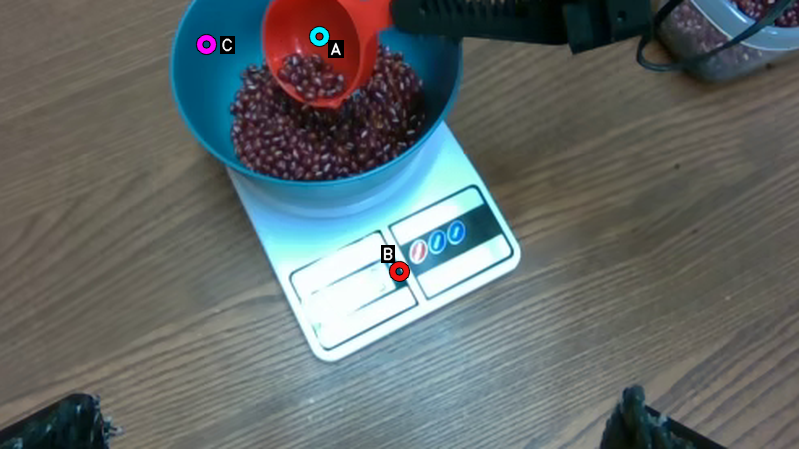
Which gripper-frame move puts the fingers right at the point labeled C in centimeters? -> left 9.7, up 3.7 and forward 27.8
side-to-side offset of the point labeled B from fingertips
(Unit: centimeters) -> right 2.5
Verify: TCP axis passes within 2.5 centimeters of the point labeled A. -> no
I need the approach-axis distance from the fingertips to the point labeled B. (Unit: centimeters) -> 23.1
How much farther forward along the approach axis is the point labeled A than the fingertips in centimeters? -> 23.7
